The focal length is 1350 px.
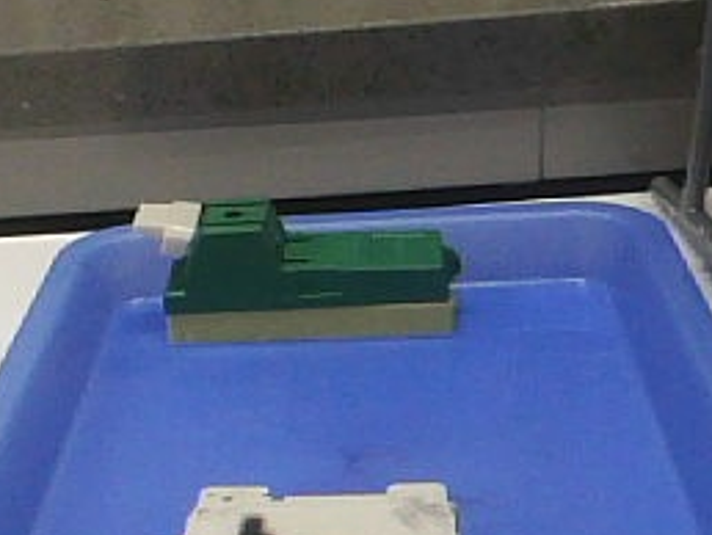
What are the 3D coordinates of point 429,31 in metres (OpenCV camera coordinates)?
(0.034, -0.111, 0.654)

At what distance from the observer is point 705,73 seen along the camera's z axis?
0.593 meters

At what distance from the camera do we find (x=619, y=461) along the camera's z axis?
45.9cm

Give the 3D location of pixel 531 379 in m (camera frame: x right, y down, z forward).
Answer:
(0.066, 0.042, 0.516)

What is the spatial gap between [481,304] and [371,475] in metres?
0.139

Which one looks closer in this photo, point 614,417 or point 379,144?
point 614,417

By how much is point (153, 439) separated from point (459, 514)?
120 mm

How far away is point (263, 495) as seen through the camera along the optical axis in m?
0.390

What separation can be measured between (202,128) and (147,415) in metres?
0.211

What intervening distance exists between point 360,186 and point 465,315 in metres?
0.148

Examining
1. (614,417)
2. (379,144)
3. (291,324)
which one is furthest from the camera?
(379,144)

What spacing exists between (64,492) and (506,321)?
0.199 metres

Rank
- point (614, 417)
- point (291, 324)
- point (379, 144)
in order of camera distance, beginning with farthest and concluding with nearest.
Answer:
point (379, 144) → point (291, 324) → point (614, 417)

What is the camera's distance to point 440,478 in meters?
0.456

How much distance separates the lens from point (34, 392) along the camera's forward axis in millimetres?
482

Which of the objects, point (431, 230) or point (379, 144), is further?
point (379, 144)

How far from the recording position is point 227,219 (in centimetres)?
55.1

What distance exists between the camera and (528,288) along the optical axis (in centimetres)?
58.9

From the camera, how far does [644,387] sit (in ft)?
1.648

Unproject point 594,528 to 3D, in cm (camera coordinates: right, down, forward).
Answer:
(7.4, 8.1, 42.6)

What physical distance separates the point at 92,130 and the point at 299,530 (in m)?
0.351

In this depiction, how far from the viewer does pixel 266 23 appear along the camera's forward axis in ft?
2.191
